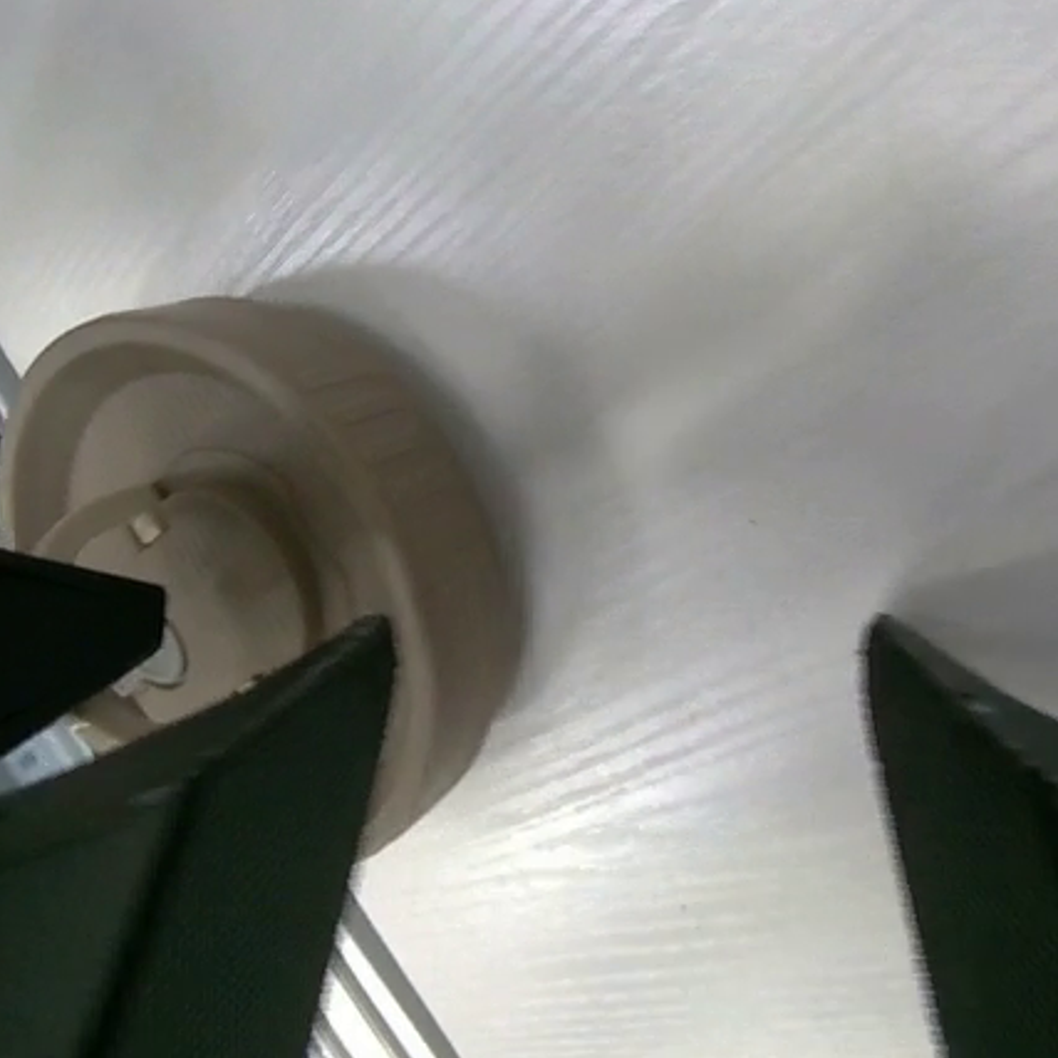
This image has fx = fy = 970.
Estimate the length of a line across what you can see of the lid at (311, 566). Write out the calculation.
Real size ≈ 11.3 cm
Endpoints: (9, 426), (519, 663)
Size in pixels = √((519 − 9)² + (663 − 426)²) = 562 px
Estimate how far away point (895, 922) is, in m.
0.171
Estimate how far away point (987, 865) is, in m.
0.095
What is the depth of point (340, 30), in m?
0.163
